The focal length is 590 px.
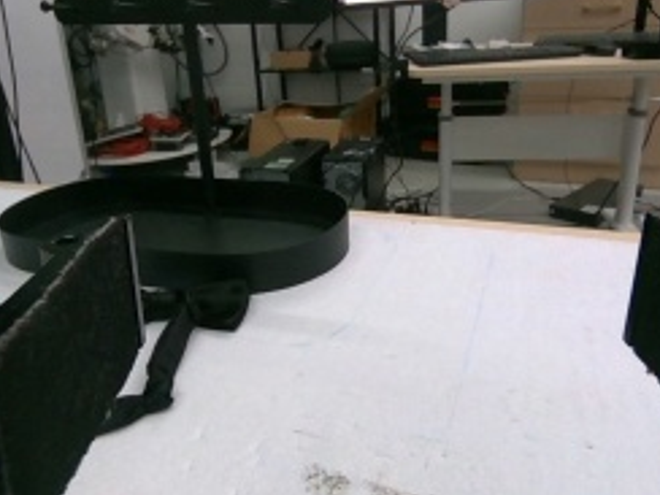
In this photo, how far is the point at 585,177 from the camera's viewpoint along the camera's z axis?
102.76 inches

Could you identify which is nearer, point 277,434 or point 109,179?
point 277,434

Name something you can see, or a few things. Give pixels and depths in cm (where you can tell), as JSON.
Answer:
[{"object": "tray", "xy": [171, 228], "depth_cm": 51.6}, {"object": "bow tie", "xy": [198, 309]}]

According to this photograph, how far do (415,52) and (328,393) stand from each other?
4.850 feet

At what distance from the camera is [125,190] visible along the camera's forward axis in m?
0.560

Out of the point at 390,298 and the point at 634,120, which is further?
the point at 634,120

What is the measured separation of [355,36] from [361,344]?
10.697 ft

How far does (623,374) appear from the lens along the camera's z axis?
295 millimetres

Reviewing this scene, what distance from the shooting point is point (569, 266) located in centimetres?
40.9

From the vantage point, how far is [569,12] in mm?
2310

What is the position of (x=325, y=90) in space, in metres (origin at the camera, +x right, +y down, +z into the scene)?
(-0.024, -0.919, 3.400)

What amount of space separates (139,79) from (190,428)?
3.118m

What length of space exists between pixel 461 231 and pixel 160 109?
10.041 feet

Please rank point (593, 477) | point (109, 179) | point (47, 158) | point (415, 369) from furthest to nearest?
point (47, 158), point (109, 179), point (415, 369), point (593, 477)

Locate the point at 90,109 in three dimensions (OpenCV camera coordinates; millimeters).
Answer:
(-1282, -741, 3095)

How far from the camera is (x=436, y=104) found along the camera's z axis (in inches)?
111.40

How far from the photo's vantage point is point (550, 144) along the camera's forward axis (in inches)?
74.16

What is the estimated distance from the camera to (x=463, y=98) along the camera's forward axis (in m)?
2.719
